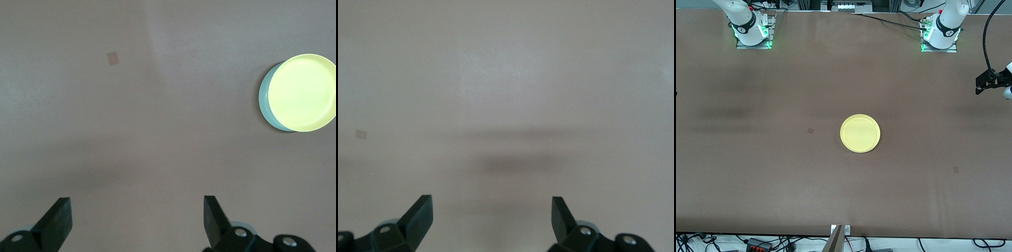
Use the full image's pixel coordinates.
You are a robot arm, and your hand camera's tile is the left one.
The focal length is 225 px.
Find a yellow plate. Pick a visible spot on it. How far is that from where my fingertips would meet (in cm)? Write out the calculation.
Where the fingertips would meet: at (138, 200), depth ≈ 16.4 cm
Yellow plate: at (304, 92), depth ≈ 54.9 cm
Ahead = object depth − fingertip depth = 54.9 − 16.4 = 38.5 cm
Right of the fingertips ≈ 38.5 cm
Down from the fingertips ≈ -11.9 cm
Straight-line distance = √(ahead² + right² + down²) = √(38.5² + 38.5² + (-11.9)²) = 55.7 cm
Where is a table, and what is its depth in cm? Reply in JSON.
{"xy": [138, 220], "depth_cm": 59.1}
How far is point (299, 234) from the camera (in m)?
0.602
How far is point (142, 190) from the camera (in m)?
0.582
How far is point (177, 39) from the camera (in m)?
0.544
